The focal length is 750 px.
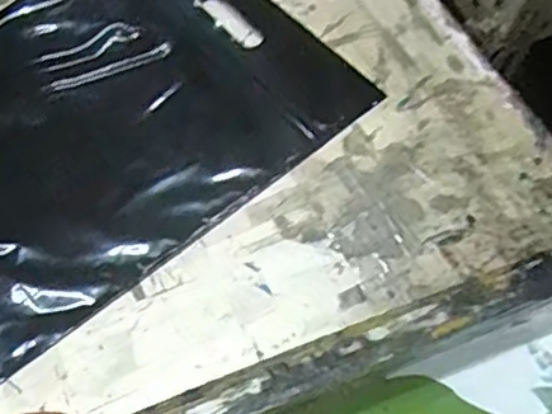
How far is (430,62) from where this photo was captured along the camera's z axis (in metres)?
0.671

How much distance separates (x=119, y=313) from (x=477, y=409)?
25.5 centimetres

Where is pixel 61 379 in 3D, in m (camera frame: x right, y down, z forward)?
(-0.151, 0.121, 0.511)

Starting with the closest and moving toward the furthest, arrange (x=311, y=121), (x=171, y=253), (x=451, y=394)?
(x=451, y=394), (x=171, y=253), (x=311, y=121)

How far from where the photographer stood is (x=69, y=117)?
0.629 meters

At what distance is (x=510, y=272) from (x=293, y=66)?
26.6cm

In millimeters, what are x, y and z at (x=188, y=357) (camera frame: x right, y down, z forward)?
(-62, 107, 525)

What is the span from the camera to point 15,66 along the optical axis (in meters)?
0.650

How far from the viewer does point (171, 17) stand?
0.690m

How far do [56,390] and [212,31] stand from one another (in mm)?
352

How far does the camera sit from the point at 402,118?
642mm

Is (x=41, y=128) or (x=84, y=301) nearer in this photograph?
(x=84, y=301)

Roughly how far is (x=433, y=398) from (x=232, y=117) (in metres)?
0.280

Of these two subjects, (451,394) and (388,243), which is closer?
(451,394)

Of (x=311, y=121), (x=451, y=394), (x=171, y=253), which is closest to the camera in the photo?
(x=451, y=394)

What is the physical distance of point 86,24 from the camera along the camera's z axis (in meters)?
0.673

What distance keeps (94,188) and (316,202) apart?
0.582 ft

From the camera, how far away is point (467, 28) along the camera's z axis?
2.296 feet

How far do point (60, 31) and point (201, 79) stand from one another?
0.450ft

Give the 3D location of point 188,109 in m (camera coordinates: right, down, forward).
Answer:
(-0.075, -0.082, 0.640)

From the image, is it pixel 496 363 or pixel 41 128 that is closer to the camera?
pixel 496 363

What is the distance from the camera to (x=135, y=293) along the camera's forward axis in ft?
1.799

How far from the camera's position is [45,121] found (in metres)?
0.626
